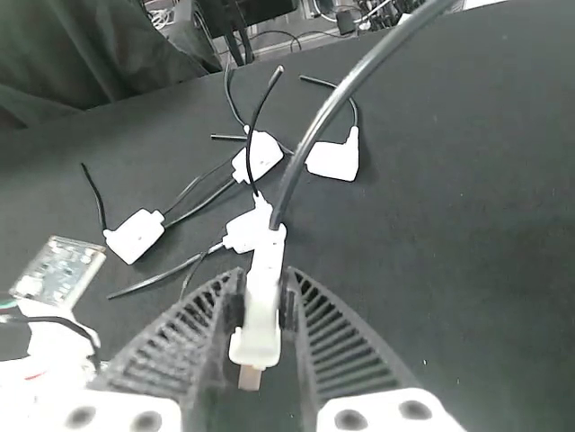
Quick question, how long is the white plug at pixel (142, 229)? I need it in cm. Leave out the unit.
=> 5.7
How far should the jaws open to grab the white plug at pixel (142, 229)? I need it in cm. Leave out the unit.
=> 3.7
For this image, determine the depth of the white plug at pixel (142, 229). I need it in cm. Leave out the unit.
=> 40.1
